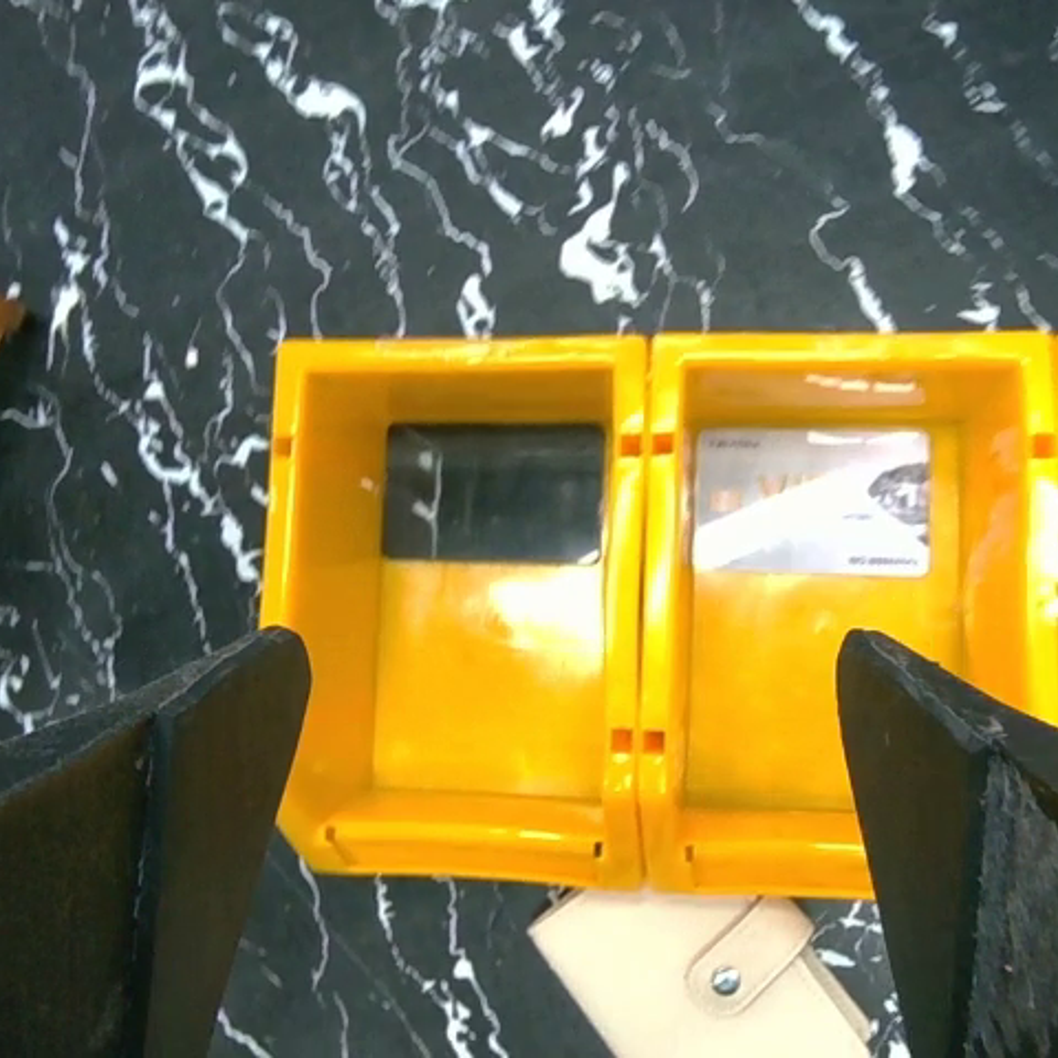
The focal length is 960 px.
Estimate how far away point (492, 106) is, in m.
0.392
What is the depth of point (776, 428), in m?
0.361
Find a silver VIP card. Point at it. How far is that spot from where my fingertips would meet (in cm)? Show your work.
Where the fingertips would meet: at (563, 652), depth ≈ 14.9 cm
Silver VIP card: at (810, 494), depth ≈ 35.7 cm
Forward = object depth − fingertip depth = 35.7 − 14.9 = 20.8 cm
Right of the fingertips ≈ 8.1 cm
Down from the fingertips ≈ -3.4 cm
Straight-line distance = √(forward² + right² + down²) = √(20.8² + 8.1² + (-3.4)²) = 22.6 cm
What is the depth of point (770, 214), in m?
0.374
